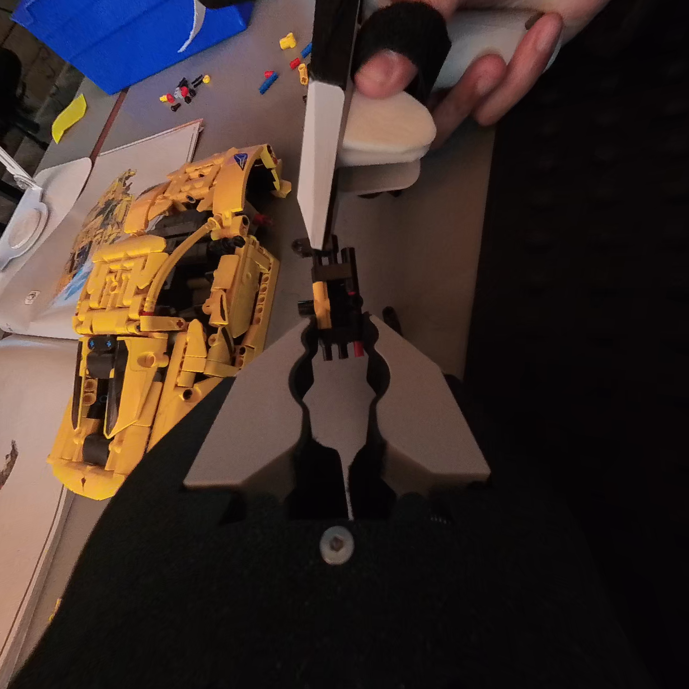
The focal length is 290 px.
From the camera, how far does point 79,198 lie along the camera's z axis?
1.227ft

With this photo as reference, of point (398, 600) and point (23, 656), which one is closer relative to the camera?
point (398, 600)

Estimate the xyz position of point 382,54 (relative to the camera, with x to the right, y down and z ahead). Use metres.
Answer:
(0.015, -0.115, 0.115)

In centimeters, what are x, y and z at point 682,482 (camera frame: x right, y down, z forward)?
(11.4, 4.6, 9.8)

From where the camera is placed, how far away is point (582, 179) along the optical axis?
13.7cm

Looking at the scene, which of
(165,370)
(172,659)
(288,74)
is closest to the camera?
(172,659)

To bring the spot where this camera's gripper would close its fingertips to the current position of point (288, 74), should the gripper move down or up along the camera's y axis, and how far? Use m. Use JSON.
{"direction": "up", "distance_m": 0.251}

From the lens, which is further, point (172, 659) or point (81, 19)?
point (81, 19)

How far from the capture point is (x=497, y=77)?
0.141 metres

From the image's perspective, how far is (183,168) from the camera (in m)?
0.238

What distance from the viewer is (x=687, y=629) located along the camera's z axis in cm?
8.9

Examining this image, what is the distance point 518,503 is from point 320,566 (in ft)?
0.138

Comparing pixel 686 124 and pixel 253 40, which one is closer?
pixel 686 124

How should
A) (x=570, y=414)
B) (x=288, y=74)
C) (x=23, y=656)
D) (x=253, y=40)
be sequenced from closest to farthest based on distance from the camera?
(x=570, y=414), (x=23, y=656), (x=288, y=74), (x=253, y=40)

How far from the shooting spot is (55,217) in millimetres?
381

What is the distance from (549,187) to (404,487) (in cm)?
15.8

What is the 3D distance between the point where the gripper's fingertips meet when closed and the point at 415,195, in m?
0.105

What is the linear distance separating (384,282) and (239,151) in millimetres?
149

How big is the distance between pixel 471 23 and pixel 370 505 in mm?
240

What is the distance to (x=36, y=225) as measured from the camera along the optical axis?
1.250 feet

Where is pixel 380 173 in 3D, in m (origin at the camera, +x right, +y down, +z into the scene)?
(0.020, -0.095, 0.161)

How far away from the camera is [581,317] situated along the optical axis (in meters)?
0.122

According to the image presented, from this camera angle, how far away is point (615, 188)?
13.0 centimetres

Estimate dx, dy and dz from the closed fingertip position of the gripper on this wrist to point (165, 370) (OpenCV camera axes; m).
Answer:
(-0.109, 0.030, 0.022)

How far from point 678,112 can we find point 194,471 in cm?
23.4

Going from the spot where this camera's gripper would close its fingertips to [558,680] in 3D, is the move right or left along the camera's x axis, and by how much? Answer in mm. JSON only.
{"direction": "right", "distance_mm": 27}

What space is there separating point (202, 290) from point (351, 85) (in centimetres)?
15.2
